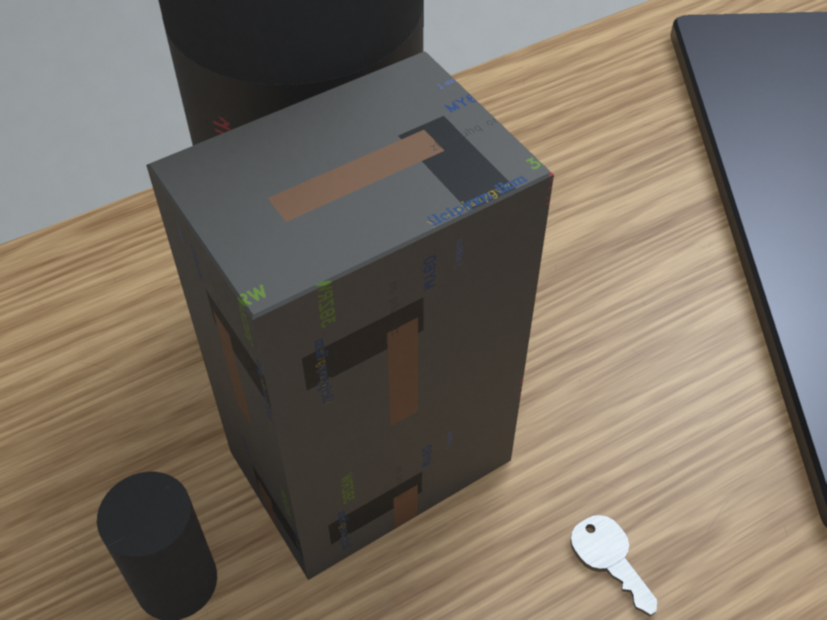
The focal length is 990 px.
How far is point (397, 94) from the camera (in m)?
0.296
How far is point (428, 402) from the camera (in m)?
0.327
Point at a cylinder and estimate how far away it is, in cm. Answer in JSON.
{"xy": [158, 544], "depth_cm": 32.0}
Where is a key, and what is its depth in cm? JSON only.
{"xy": [610, 558], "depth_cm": 37.3}
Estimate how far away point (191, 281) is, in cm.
30.0
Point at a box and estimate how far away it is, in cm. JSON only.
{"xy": [361, 298], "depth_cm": 26.4}
